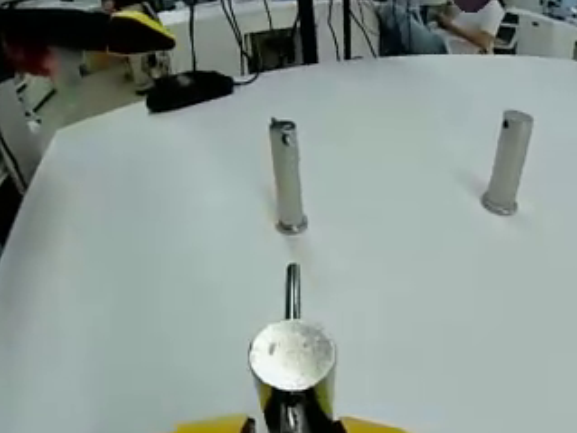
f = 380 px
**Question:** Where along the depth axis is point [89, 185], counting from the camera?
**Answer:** 295mm

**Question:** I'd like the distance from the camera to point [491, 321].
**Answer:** 153mm

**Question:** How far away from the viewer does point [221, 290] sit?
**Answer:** 184mm

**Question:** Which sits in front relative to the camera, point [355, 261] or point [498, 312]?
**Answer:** point [498, 312]

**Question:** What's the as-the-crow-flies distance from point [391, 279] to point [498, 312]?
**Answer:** 56mm

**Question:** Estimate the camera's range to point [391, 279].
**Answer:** 181mm

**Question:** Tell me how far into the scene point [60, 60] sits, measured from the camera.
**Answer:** 217mm

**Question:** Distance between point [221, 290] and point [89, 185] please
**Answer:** 188mm

